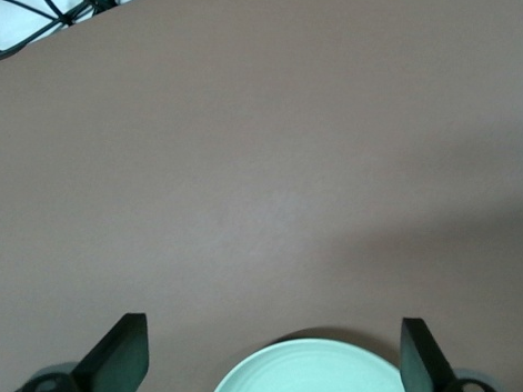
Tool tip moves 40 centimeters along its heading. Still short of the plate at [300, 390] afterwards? No.
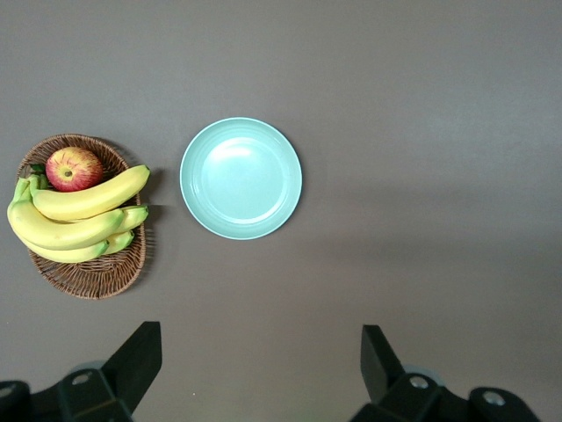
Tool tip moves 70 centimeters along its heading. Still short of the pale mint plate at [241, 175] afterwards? No.
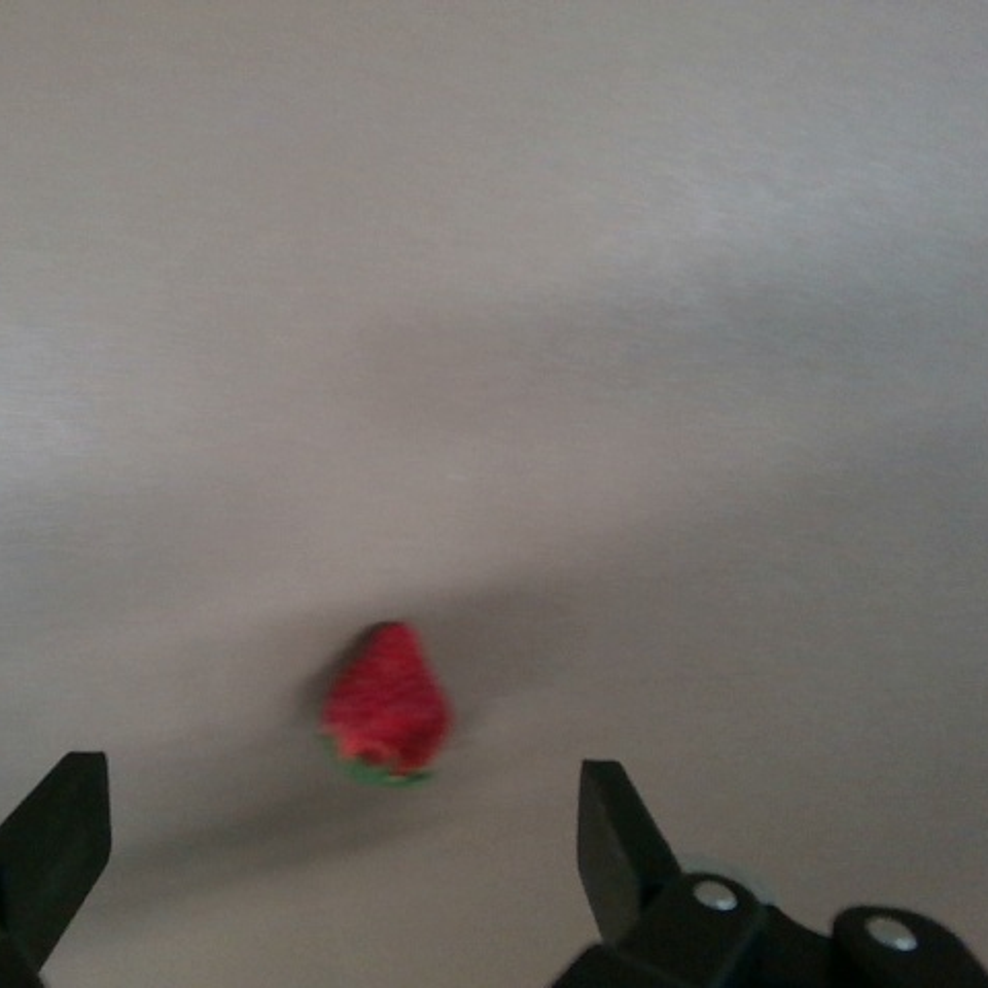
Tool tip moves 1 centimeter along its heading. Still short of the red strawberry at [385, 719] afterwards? Yes.
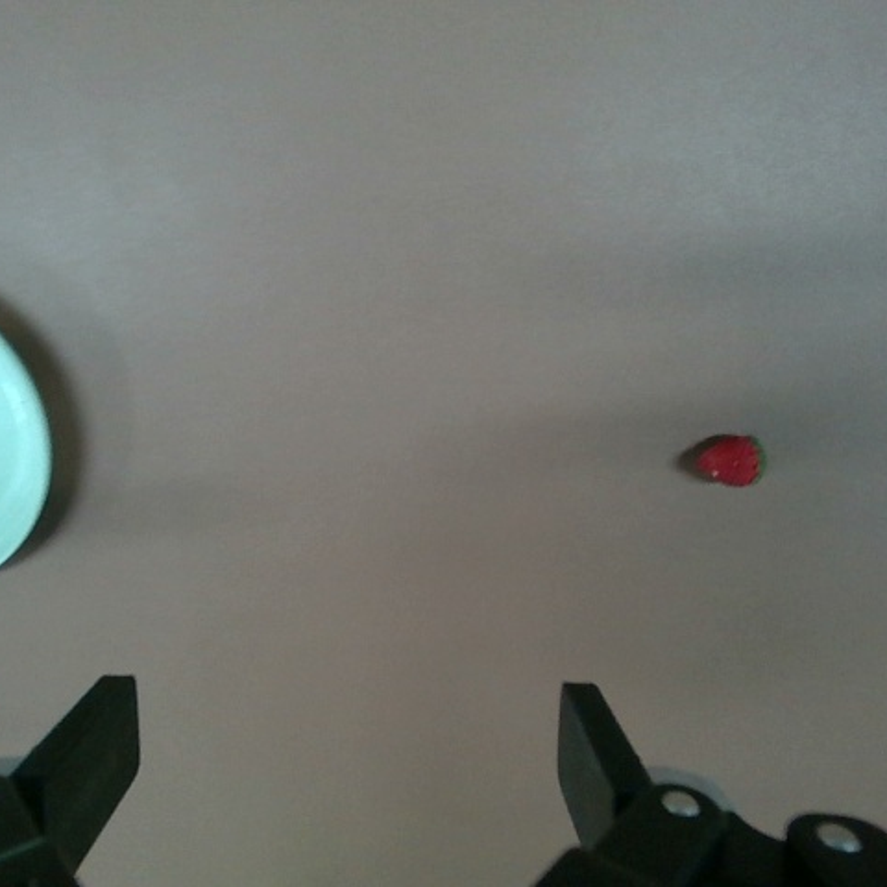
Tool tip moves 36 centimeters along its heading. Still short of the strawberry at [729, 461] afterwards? No.
